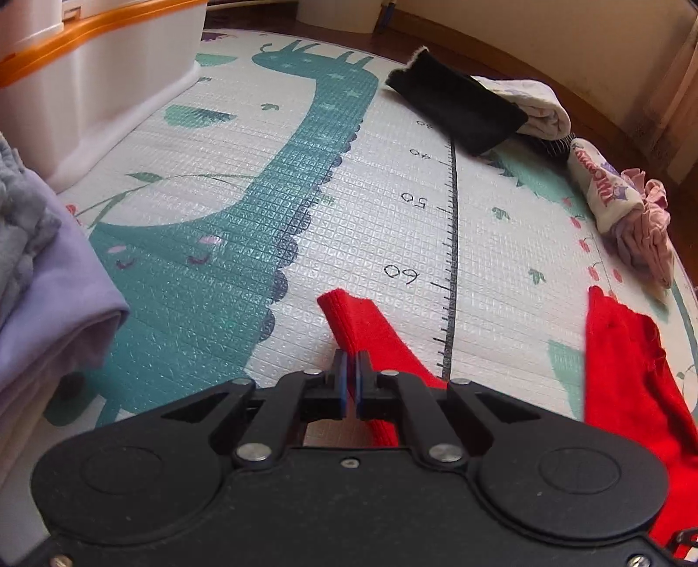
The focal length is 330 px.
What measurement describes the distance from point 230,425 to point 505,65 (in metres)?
1.483

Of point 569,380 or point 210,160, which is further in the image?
point 210,160

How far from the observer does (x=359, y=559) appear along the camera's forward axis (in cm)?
3.5

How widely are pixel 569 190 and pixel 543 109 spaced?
0.501 ft

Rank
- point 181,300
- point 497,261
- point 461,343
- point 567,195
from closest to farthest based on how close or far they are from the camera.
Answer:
point 181,300 < point 461,343 < point 497,261 < point 567,195

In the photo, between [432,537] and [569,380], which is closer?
[432,537]

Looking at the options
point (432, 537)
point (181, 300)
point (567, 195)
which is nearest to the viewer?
point (432, 537)

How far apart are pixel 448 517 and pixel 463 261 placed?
0.266 metres

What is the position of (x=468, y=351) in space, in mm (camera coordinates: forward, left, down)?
(234, -90, 55)

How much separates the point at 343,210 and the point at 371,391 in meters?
0.209

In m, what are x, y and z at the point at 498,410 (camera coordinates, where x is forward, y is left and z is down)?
(0.078, -0.041, 0.036)

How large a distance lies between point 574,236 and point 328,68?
1.627 feet

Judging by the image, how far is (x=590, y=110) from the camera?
1006 millimetres

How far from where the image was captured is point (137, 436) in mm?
56

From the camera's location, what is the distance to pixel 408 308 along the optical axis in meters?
0.243

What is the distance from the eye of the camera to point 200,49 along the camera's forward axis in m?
0.472

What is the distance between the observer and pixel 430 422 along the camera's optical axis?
7.2cm

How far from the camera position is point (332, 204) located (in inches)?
11.35

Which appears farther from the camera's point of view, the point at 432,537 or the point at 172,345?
the point at 172,345

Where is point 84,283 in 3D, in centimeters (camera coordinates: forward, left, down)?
(12.3, 13.4, 0.2)

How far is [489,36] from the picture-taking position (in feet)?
3.099

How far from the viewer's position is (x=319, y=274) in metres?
0.241

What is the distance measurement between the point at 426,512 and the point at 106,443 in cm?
6.9
